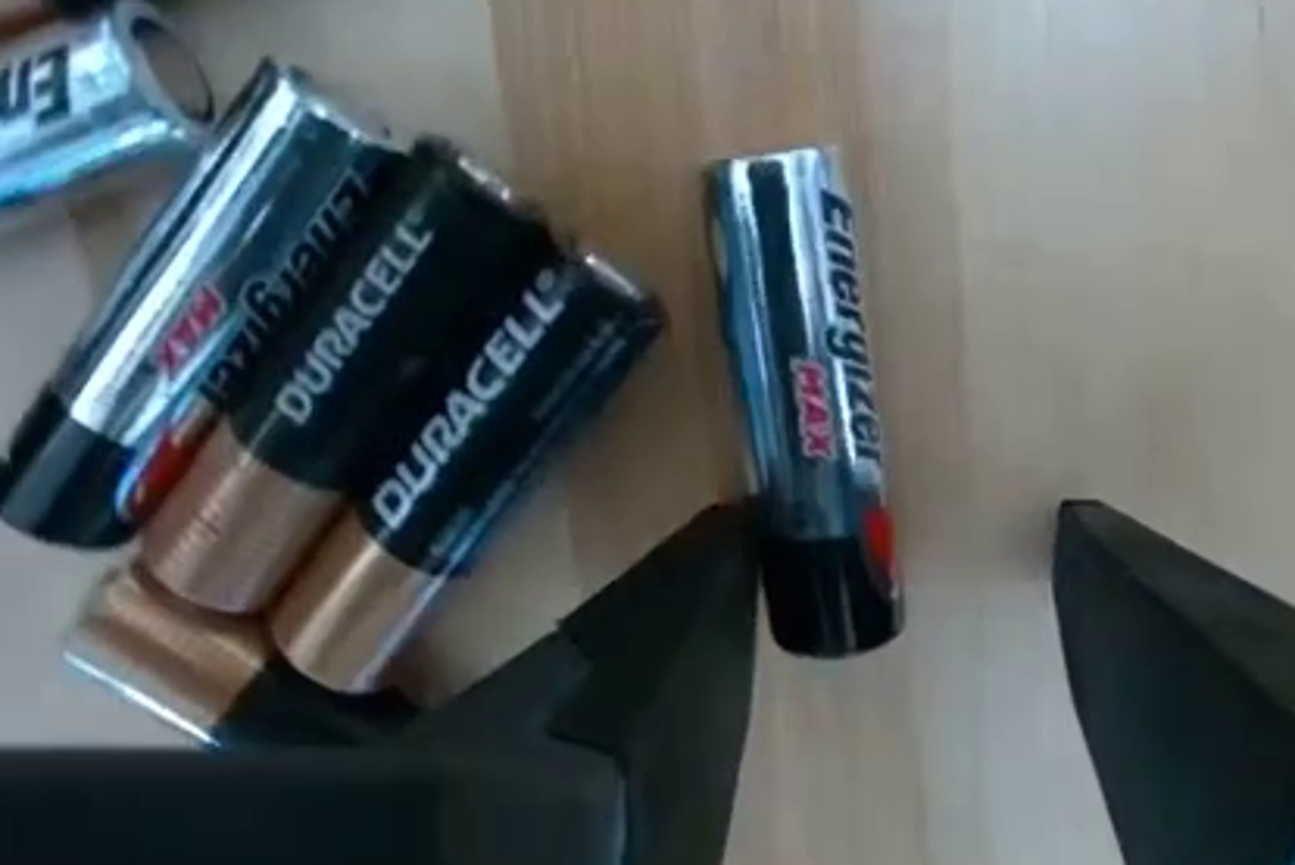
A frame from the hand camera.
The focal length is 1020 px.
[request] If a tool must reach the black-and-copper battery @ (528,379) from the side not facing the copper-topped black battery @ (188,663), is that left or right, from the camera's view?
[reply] right
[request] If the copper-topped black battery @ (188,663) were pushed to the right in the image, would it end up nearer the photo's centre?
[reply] yes
